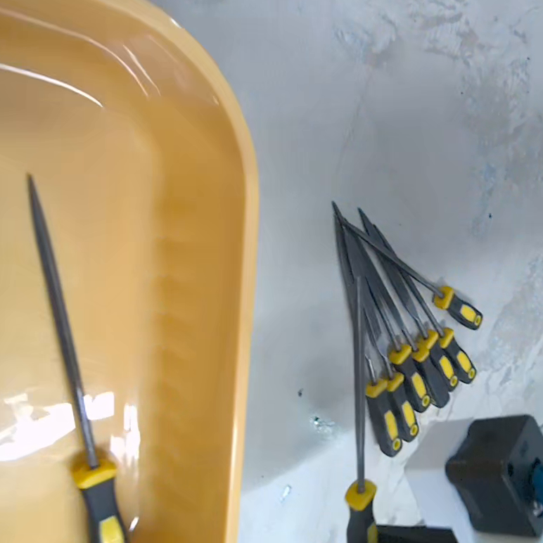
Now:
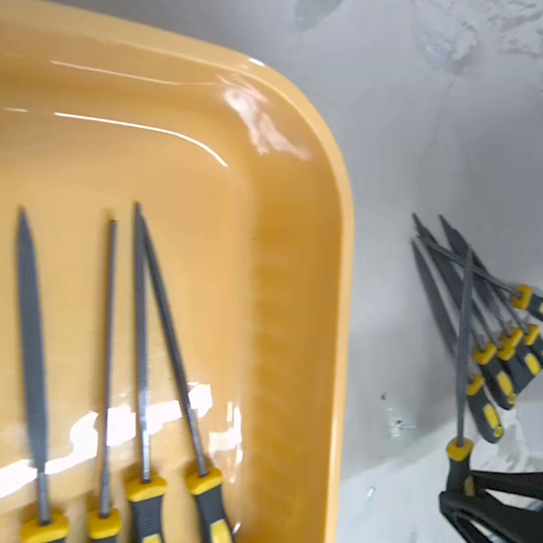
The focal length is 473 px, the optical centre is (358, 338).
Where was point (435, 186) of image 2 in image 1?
[354, 177]
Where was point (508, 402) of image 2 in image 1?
[421, 404]
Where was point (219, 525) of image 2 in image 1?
[109, 522]
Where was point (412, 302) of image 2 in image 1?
[331, 296]
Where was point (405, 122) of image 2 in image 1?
[321, 112]
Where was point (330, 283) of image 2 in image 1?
[228, 271]
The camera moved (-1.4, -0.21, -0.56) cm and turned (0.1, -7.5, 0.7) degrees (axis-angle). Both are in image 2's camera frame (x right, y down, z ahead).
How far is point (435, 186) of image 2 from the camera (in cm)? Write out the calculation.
Match in image 1: (354, 177)
Lens distortion: small, but non-square pixels can throw off triangulation
Depth ≈ 28.9 cm
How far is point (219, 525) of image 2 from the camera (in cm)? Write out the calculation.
Match in image 1: (109, 522)
Lens distortion: small, but non-square pixels can throw off triangulation
Depth ≈ 23.6 cm
